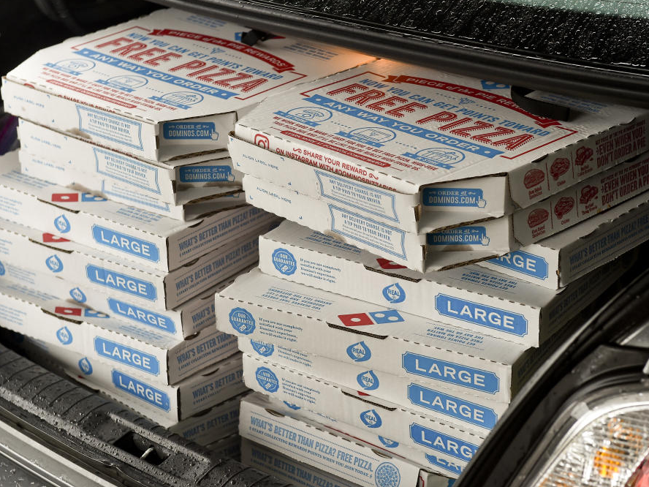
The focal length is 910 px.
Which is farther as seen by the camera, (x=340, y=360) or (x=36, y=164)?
(x=36, y=164)

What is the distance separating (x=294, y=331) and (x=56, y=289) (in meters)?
0.57

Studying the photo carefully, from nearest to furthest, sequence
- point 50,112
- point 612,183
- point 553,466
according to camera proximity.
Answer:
point 553,466
point 612,183
point 50,112

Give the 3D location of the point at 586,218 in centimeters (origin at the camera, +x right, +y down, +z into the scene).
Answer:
(38, -4, 134)

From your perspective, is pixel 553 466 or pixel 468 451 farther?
pixel 468 451

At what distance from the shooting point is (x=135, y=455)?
4.63 feet

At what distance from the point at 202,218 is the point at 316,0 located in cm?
47

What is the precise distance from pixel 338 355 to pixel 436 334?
0.17 meters

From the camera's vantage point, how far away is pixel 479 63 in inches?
44.9

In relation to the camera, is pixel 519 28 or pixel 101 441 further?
pixel 101 441

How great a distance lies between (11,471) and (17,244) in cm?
56

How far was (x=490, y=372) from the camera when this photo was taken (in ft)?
4.26

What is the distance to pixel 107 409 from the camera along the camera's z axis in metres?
1.50

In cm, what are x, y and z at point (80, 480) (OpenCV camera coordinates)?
(-35, 34, 131)

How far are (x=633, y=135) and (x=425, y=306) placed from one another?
40 centimetres

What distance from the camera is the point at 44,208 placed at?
1.71 m

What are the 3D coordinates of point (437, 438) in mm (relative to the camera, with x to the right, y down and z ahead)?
(176, 304, 1427)

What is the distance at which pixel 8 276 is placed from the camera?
187 cm

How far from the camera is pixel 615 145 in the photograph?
1337 mm

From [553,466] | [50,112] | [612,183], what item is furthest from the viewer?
[50,112]

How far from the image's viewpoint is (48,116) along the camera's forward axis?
1652mm

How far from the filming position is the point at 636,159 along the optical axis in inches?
55.0

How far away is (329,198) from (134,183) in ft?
1.43
